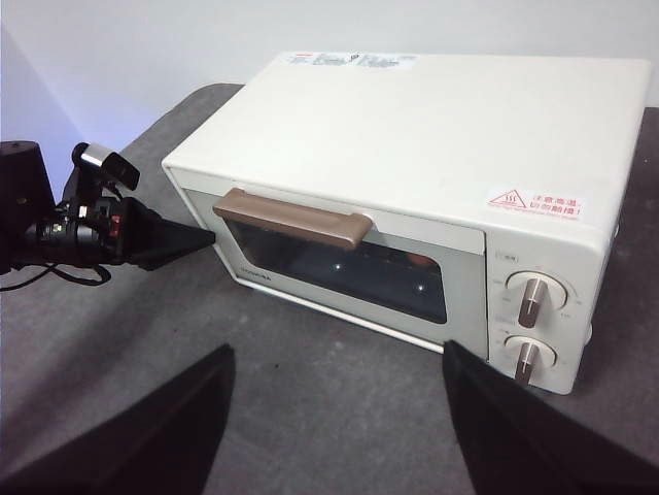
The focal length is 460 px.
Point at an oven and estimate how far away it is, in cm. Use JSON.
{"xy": [412, 124], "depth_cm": 36.9}
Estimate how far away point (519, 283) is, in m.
0.299
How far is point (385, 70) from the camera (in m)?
0.440
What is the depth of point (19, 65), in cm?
115.7
